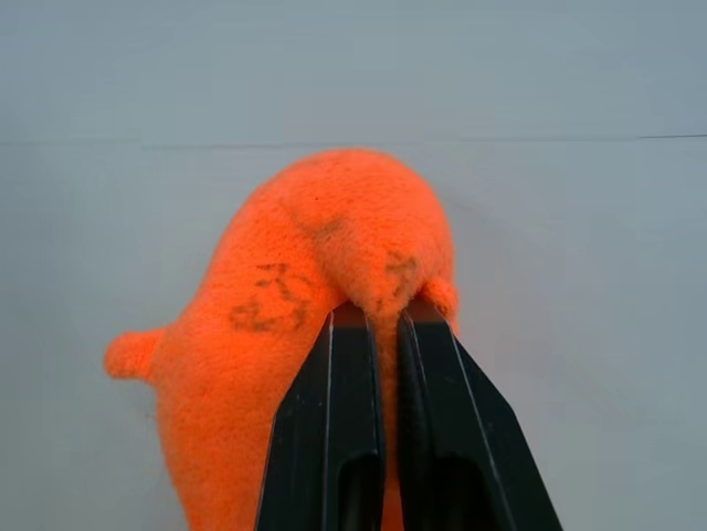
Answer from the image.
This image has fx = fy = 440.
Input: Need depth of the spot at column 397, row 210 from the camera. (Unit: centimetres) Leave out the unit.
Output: 10.1
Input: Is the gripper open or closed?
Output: The gripper is mostly closed, with its fingers pinching some fabric.
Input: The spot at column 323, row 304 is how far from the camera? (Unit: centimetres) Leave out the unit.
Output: 9.9
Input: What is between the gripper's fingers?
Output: Part of the orange plush object
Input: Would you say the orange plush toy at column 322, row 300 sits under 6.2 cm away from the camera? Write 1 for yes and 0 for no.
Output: 0
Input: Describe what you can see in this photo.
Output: Two black gripper fingers reach in from the bottom of the view and pinch a bright orange, fuzzy soft object with some dark markings on it. Behind it is a plain pale grey surface with a thin line running across it.
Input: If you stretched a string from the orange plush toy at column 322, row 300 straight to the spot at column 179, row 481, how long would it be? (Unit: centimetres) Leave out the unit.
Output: 5.2
